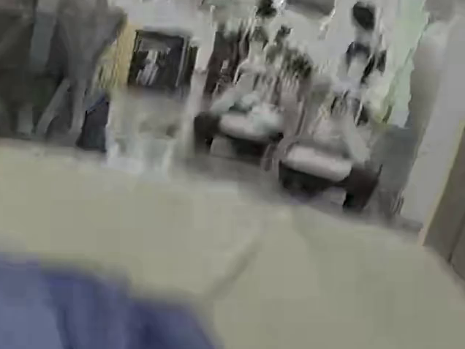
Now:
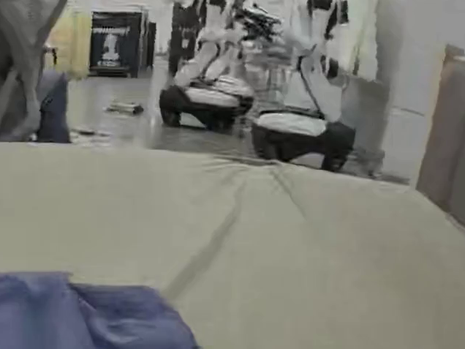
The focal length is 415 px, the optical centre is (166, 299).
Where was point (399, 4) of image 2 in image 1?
[436, 58]
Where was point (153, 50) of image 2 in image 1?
[192, 69]
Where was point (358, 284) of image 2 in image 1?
[355, 322]
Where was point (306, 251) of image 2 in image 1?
[314, 287]
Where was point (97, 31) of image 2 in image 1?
[140, 47]
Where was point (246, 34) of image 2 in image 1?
[285, 70]
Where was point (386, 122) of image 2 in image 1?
[409, 170]
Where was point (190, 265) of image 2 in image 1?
[213, 287]
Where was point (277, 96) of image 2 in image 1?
[308, 131]
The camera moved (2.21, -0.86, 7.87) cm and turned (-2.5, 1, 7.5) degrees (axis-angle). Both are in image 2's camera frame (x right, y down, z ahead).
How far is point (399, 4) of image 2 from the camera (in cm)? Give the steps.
In image 1: (436, 58)
Lens distortion: too large to triangulate
Estimated depth ≈ 220.4 cm
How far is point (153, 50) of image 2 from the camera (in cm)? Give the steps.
In image 1: (192, 69)
Lens distortion: too large to triangulate
Estimated depth ≈ 663.9 cm
